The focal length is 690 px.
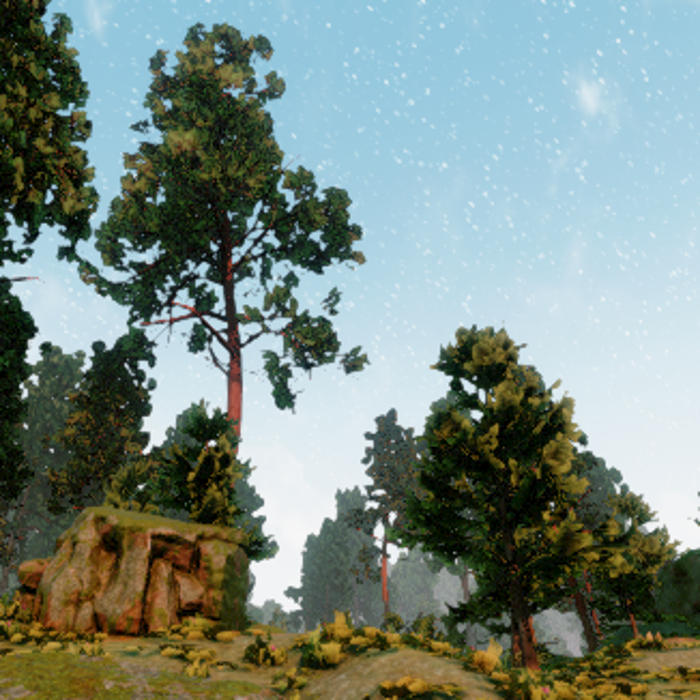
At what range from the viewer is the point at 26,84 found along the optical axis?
1118 inches

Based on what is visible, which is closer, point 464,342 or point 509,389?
point 509,389

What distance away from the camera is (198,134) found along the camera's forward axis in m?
49.6

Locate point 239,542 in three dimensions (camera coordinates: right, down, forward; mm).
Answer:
(-2433, 4200, 14330)

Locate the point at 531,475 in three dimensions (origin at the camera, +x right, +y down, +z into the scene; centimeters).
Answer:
(485, 353, 1910)

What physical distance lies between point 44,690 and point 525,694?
673 centimetres

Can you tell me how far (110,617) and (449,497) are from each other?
11159mm

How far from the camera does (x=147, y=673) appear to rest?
359 cm

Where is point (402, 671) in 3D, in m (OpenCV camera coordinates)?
(0.69, 4.30, 8.81)

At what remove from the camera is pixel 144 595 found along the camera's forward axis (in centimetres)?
1237

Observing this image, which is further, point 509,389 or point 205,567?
point 509,389

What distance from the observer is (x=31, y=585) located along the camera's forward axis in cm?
1321

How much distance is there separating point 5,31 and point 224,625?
26.6m

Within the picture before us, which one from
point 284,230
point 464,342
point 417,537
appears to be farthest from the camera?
point 284,230

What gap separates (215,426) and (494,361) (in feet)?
29.4

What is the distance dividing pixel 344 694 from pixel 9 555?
7193 centimetres

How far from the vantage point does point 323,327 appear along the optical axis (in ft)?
165

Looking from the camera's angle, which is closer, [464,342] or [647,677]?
[647,677]

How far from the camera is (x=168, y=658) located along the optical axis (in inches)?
387

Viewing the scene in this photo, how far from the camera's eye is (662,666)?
14.5 metres

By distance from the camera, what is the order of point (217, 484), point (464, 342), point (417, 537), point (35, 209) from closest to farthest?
point (217, 484) < point (417, 537) < point (464, 342) < point (35, 209)

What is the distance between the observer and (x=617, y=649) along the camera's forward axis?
611 inches

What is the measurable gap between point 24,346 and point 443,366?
22.8 meters
